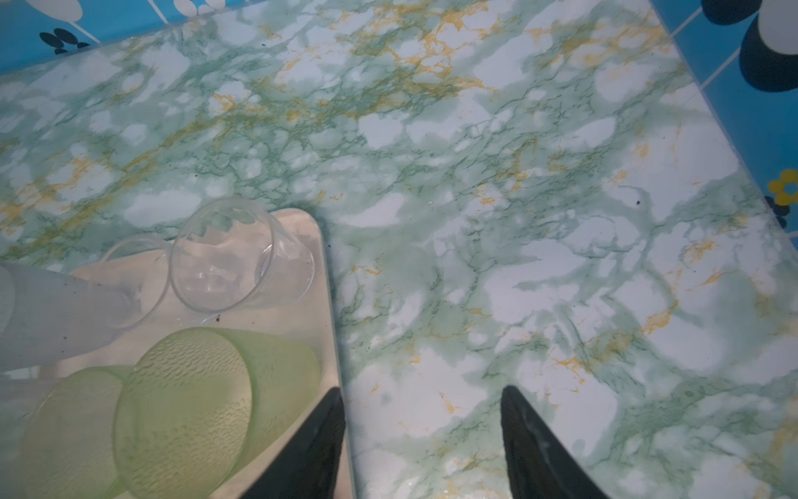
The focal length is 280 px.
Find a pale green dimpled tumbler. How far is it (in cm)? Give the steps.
Position in the image: (217, 389)
Edges: (157, 343), (251, 459)
Apparent size = √((251 - 157)² + (459 - 343)²) = 149 px
Physical size ≈ 7.7 cm
Depth = focal length × physical size / apparent size = 280 × 7.7 / 149 = 14.5 cm
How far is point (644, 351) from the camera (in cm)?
21.6
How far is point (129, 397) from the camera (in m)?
0.145
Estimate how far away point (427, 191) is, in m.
0.268
